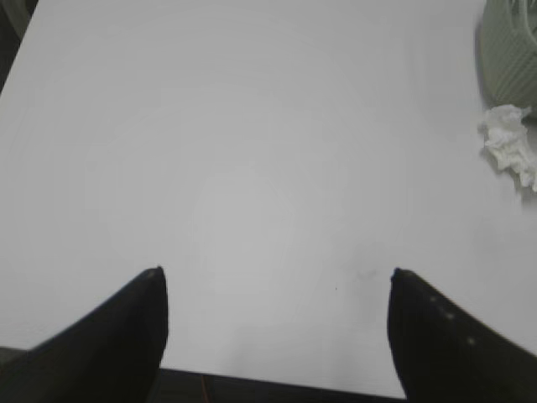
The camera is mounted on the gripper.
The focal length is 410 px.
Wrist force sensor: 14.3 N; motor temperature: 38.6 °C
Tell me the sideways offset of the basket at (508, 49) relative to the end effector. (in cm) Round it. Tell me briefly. About 20 centimetres right, I think.
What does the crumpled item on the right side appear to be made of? It appears to be made of thin paper, such as tissue.
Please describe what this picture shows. The picture shows a mostly empty white tabletop with a crumpled white item and part of a pale container at the right, and two dark gripper fingers at the bottom.
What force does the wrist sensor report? 14.3 N
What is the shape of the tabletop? Apparently rectangular
